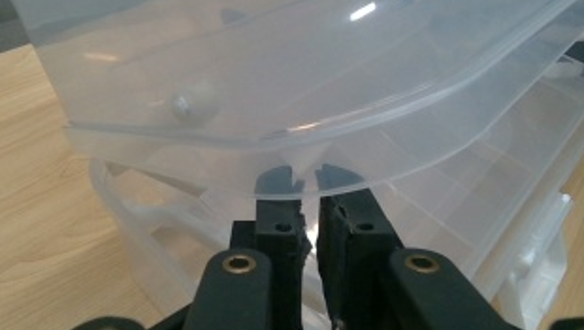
Distance to point (31, 123) exceeds distance to point (347, 225) by how much? Tell me briefly.
25.5 cm, approximately.
Estimate how far from the lens point (4, 170) is. Tell me briefly.
Maybe 30.1 cm.
Is point (10, 6) or point (12, 63) the nearer one? Tell me briefly.
That's point (12, 63).
hey which is further back, point (268, 232) or point (31, 255)
Tell me briefly.
Point (31, 255) sits farther back.
